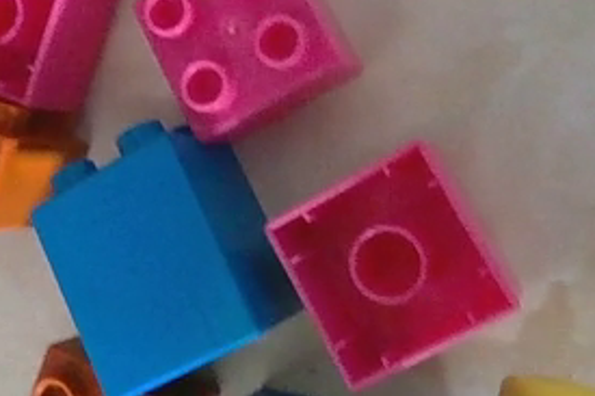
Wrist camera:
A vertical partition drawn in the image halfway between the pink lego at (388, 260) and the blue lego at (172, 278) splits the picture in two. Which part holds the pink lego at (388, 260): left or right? right
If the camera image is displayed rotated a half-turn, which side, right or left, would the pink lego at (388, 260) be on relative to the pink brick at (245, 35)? left
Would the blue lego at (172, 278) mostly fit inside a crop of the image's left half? yes
